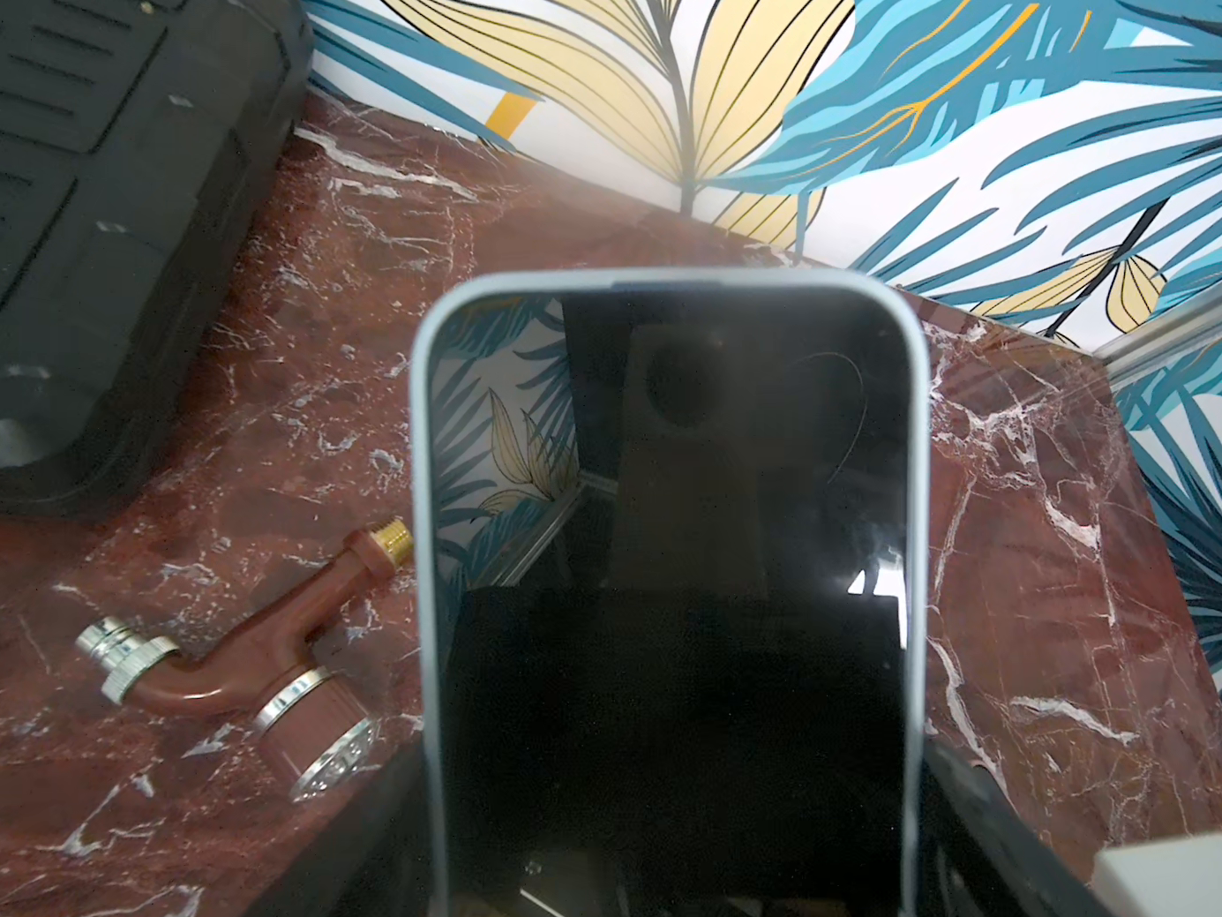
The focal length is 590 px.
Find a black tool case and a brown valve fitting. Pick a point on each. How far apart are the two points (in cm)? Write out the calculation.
Black tool case: pixel (68, 53), depth ≈ 24.0 cm
Brown valve fitting: pixel (256, 675), depth ≈ 23.0 cm
Offset across the image ≈ 24.7 cm
Depth offset = 24.0 - 23.0 = 1.0 cm
Straight-line distance = sqrt(offset across the image^2 + depth offset^2) = sqrt(24.7^2 + 1.0^2) = 24.7 cm
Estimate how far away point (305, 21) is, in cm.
32.3
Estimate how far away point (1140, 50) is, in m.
0.39
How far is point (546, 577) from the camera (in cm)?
9.3
